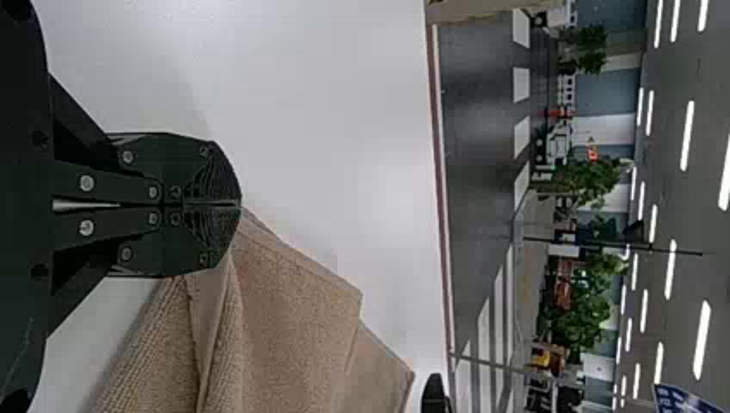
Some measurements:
Query: distance pixel (398, 327) and pixel (379, 85)
Answer in metres.
Result: 0.32m
Query: Does pixel (682, 345) lie beyond 3m of the camera? (Y/N)
Result: Y
Query: Does pixel (398, 327) or pixel (470, 67) sit farther from the camera?
Result: pixel (470, 67)
Query: Report the depth value at pixel (489, 283). Answer in metres.
Result: 4.93m
Query: distance camera pixel (379, 85)
Answer in metres.
Result: 0.43m
Query: pixel (524, 50) further than 20m from cam
(Y/N)
Result: N
Query: Are the camera and pixel (114, 126) separated by more than 0.13m? (Y/N)
Result: Y
